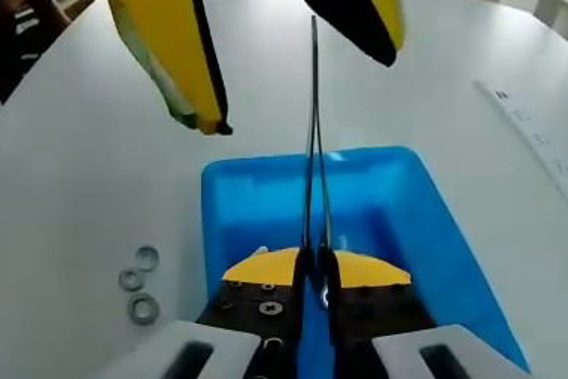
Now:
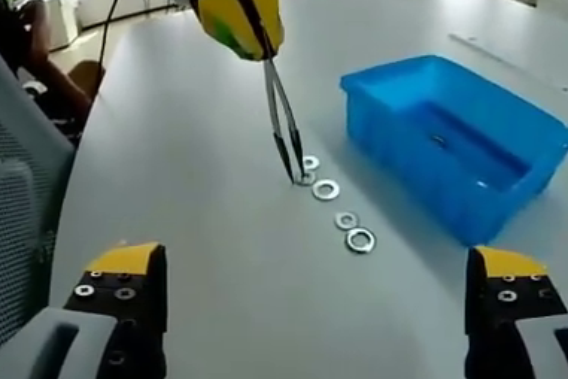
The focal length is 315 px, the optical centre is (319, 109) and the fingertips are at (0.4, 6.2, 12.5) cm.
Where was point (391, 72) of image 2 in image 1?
[313, 168]
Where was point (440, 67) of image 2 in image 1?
[405, 169]
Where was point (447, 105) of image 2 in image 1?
[400, 227]
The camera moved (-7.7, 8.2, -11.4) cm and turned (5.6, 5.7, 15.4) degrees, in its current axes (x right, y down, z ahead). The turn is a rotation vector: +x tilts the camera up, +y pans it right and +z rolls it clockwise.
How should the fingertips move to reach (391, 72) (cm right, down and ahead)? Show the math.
Match in image 1: (313, 168)
Lens distortion: small
With the camera's turn undone = (313, 168) rotated by (-5.6, -5.7, -15.4) degrees = (302, 204)
Shift in y = 204 - 72 = 132 px
Pixels from centre = 204 - 109 = 95 px
Depth = (focal length × move down - pixels from centre × move ahead) / shift = (315 × 8.2 - 95 × (-11.4)) / 132 = (2583 - (-1083)) / 132 = 3666 / 132 = 27.8 cm
Right of the camera ≈ 6.5 cm
Down from the camera ≈ -3.3 cm
From the fingertips = (right, down, depth) - fingertips = (6.5, -3.3, 27.8) - (0.4, 6.2, 12.5) = (6.1, -9.5, 15.3) cm
Would closing now pinch that exact spot? no
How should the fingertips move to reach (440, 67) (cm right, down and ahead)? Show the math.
Match in image 1: (405, 169)
Lens distortion: small
With the camera's turn undone = (405, 169) rotated by (-5.6, -5.7, -15.4) degrees = (391, 178)
Shift in y = 178 - 67 = 111 px
Pixels from centre = 178 - 109 = 69 px
Depth = (focal length × move down - pixels from centre × move ahead) / shift = (315 × 8.2 - 69 × (-11.4)) / 111 = (2583 - (-786.6)) / 111 = 3369.6 / 111 = 30.4 cm
Right of the camera ≈ 12.4 cm
Down from the camera ≈ -4.2 cm
From the fingertips = (right, down, depth) - fingertips = (12.4, -4.2, 30.4) - (0.4, 6.2, 12.5) = (12.0, -10.4, 17.9) cm
Would closing now pinch that exact spot? no
